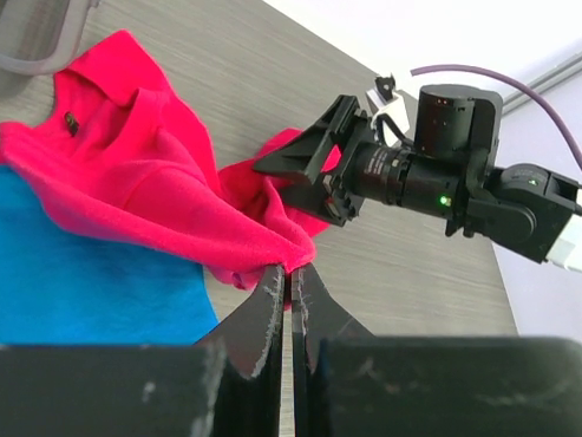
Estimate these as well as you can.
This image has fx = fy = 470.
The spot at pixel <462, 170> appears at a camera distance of 16 in.
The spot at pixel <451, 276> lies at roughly 30 in from the camera.
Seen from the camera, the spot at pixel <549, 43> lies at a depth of 35 in.
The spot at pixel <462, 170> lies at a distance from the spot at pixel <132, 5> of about 17 in.
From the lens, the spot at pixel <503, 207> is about 14 in away.
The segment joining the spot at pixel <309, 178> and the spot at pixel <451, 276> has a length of 17 in.
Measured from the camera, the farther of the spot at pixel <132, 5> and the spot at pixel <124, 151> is the spot at pixel <132, 5>.
